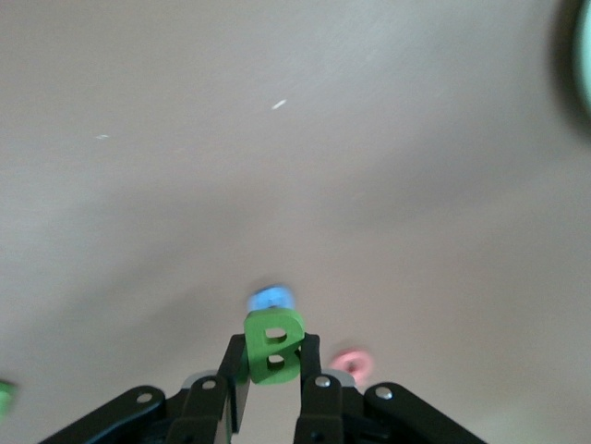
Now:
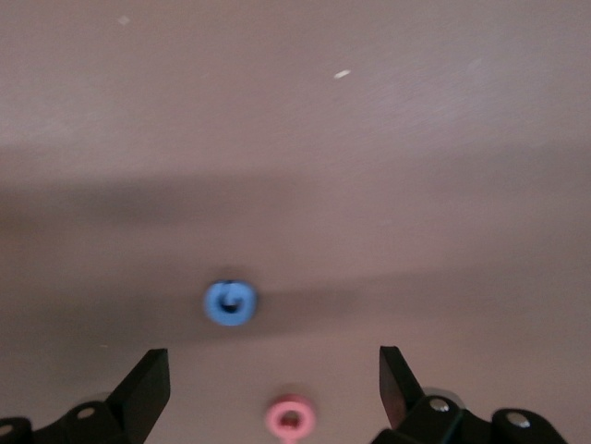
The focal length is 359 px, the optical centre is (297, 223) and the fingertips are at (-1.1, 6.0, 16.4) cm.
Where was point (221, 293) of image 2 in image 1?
[263, 300]
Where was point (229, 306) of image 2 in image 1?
[274, 306]
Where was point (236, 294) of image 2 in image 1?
[277, 295]
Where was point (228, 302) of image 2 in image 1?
[274, 303]
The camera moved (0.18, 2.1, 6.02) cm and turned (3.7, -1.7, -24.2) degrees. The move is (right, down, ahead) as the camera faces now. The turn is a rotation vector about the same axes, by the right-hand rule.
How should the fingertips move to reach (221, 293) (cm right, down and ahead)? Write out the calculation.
Same point in image 1: (263, 300)
Lens distortion: small
With the camera's turn undone = (263, 300) rotated by (-3.7, 1.7, 24.2) degrees = (239, 305)
Disparity in x = 239 − 221 = 18 px
Pixels from centre = 239 − 297 = -58 px
Depth = (focal length × move right − pixels from centre × move ahead) / disparity = (359 × 0.18 − (-58) × 6.02) / 18 = (64.62 − (-349.16)) / 18 = 413.78 / 18 = 23.0 cm
Right of the camera = (x − centre x) × depth / focal length = (221 − 297) × 23.0 / 359 = -4.9 cm
Down from the camera = (y − centre y) × depth / focal length = (293 − 223) × 23.0 / 359 = 4.5 cm
Offset = (right, down, depth) − fingertips = (-4.9, 4.5, 23.0) − (-1.1, 6.0, 16.4) = (-3.8, -1.5, 6.6) cm
Between the fingers? no
